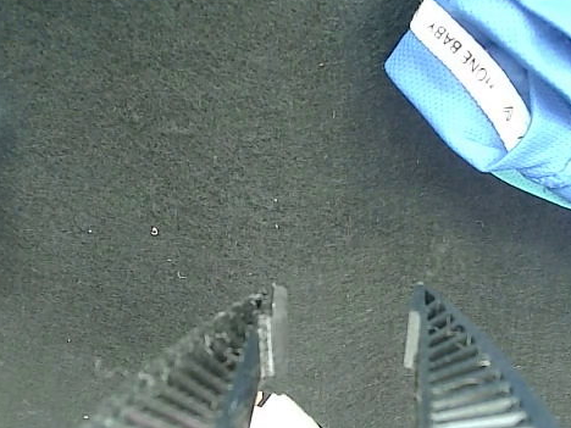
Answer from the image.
Prompt: From where this photo was taken, how far away is the spot at pixel (103,121)?
Response: 21.6 cm

Prompt: What's the distance from my viewpoint to the spot at pixel (373,356)?
Response: 25.7 cm

Prompt: For my depth test, please say which of the spot at pixel (160,244) and the spot at pixel (3,20) is the farther object.
Response: the spot at pixel (160,244)

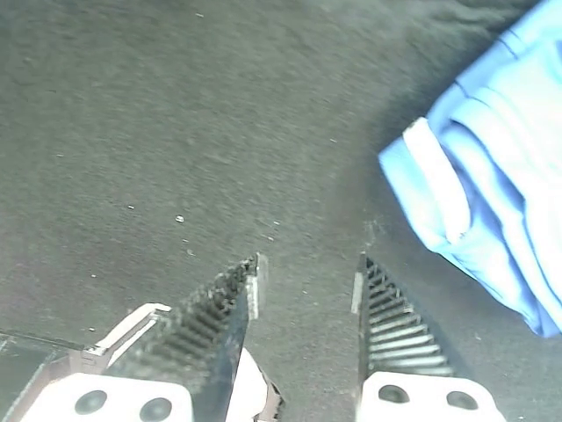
Prompt: From where this photo was taken, how far away is the spot at pixel (154,368)?
Response: 8.5 cm

Prompt: What's the distance from my viewpoint to the blue shirt @ (492,194)?
Response: 16.0 cm

Prompt: For my depth test, please say which of the spot at pixel (254,39) and the spot at pixel (432,390) is the farther object.
Response: the spot at pixel (254,39)

